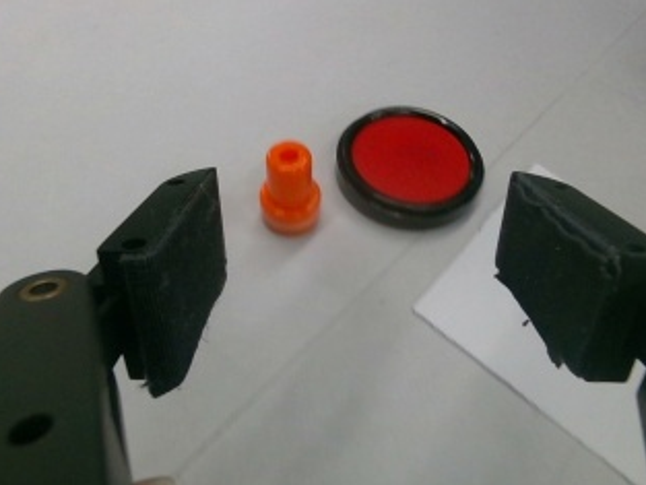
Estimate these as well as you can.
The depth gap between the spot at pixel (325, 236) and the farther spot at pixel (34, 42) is 6.1 cm.
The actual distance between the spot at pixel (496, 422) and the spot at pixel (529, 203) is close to 8.9 cm.
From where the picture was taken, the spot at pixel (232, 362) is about 15.8 cm away.
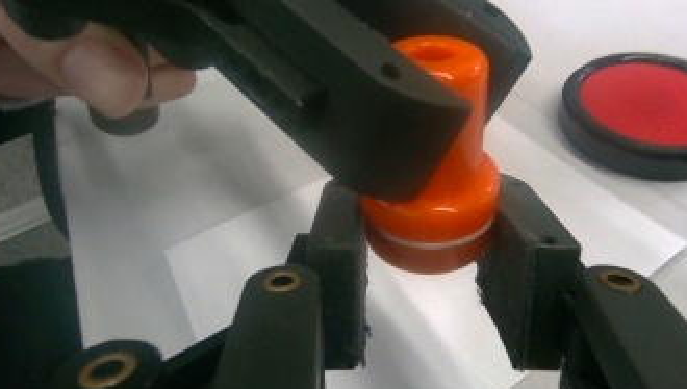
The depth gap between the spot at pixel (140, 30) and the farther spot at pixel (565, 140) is 10.2 cm.
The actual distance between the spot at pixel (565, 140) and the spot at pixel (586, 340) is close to 14.1 cm.
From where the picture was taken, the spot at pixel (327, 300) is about 7.5 cm away.
